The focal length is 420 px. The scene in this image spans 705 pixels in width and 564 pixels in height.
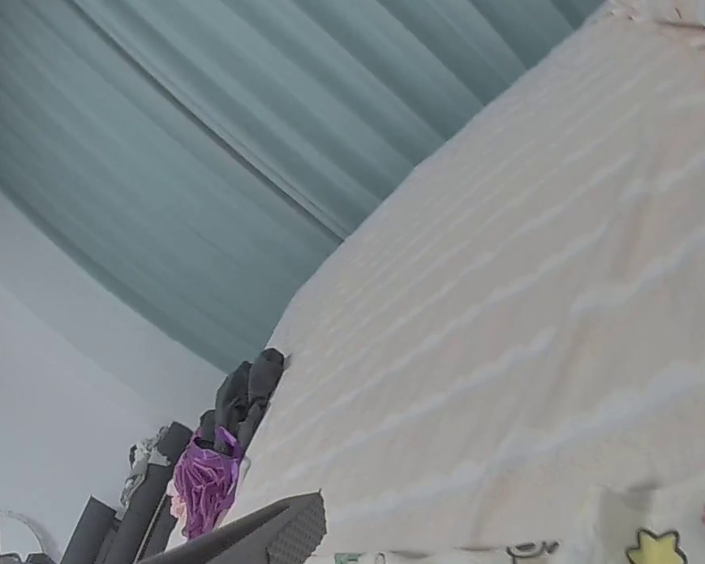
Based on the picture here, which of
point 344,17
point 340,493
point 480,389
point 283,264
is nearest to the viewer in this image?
point 480,389

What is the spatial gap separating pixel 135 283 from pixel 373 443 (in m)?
2.61

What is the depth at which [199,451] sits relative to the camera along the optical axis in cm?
80.7

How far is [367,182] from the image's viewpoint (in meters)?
1.73

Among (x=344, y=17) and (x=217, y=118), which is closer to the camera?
(x=344, y=17)

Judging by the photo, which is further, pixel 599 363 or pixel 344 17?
pixel 344 17

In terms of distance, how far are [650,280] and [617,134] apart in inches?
8.68

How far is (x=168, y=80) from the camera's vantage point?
5.745ft

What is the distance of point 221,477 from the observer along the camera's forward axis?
771 millimetres

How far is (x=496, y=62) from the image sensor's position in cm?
128.4

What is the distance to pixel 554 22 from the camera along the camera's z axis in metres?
1.14

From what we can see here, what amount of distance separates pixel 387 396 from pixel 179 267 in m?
2.20

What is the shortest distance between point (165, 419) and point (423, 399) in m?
2.78

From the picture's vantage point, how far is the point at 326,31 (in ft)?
4.69

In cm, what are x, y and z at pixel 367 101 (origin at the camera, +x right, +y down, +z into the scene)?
(2.6, -66.9, 153.2)

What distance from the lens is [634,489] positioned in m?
0.12

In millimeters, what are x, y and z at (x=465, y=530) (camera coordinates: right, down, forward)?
(51, 132, 196)

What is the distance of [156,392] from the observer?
105.56 inches

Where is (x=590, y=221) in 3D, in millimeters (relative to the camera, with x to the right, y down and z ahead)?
(175, -48, 277)

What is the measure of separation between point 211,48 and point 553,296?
1.79 m

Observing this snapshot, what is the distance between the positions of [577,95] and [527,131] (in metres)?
0.10

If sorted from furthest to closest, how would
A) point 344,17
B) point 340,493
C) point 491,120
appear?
point 344,17 → point 491,120 → point 340,493

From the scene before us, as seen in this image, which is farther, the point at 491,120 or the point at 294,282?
the point at 294,282
